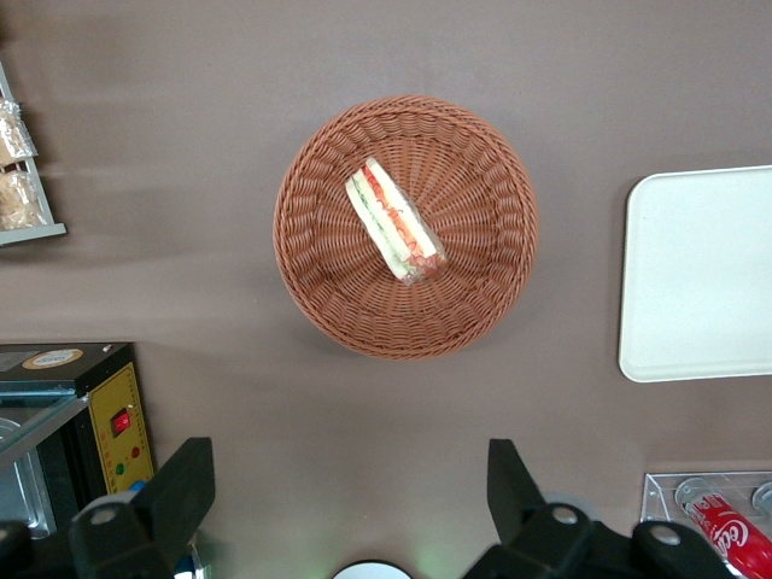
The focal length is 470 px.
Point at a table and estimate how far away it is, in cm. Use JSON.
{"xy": [181, 362], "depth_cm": 62.7}
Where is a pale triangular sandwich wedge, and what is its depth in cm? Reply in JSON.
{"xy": [395, 224], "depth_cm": 47.0}
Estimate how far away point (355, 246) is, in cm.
56.9
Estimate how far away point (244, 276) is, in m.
0.59
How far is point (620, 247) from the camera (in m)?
0.57
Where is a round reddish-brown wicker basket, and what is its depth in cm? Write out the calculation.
Position in the image: (317, 181)
Endpoints: (323, 330), (488, 125)
Size in the image = √((488 - 323)² + (330 - 125)²) = 263 px
Real size ≈ 29.1 cm
Depth = focal length × real size / size in the image = 470 × 29.1 / 263 = 52.0 cm
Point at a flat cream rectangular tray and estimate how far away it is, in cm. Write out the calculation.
Position in the image: (700, 272)
Endpoints: (694, 171), (694, 379)
Size in the image = 379 - 171 = 208 px
Real size ≈ 26.9 cm
Depth = focal length × real size / size in the image = 470 × 26.9 / 208 = 60.8 cm
